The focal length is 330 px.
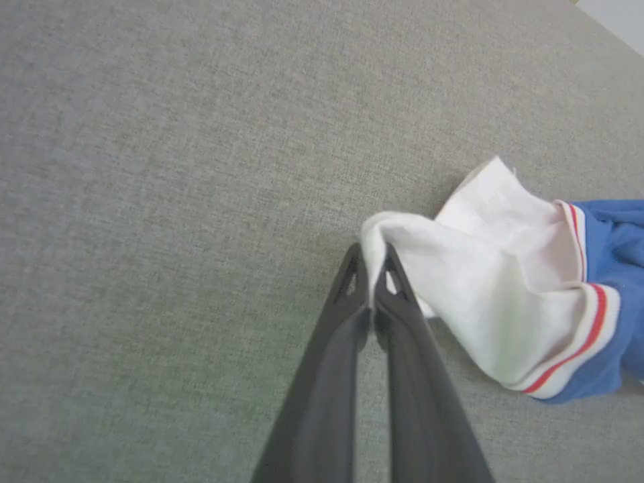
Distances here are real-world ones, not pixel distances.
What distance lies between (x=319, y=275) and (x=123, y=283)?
0.222 feet

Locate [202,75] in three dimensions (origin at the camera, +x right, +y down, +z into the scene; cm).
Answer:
(-5.0, -7.0, 14.1)

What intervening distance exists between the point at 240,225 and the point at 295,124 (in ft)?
0.169

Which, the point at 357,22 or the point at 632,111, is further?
the point at 632,111

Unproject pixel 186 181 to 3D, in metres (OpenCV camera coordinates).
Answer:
(-0.050, -0.023, 0.129)

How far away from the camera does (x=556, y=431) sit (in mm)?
151

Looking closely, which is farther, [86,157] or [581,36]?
[581,36]

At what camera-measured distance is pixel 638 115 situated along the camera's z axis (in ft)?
0.825

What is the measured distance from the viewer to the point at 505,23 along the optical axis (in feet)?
0.727

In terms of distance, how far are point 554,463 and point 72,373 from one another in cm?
20.5

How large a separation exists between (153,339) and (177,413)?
26mm

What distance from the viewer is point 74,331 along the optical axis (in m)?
0.113

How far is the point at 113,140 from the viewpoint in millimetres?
126

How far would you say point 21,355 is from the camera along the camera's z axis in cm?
10.9

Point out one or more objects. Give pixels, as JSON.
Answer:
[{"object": "white sleeve", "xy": [467, 288]}]

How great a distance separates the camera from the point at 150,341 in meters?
0.117

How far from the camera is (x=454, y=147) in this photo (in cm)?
16.8

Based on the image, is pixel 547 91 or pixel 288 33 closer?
pixel 288 33
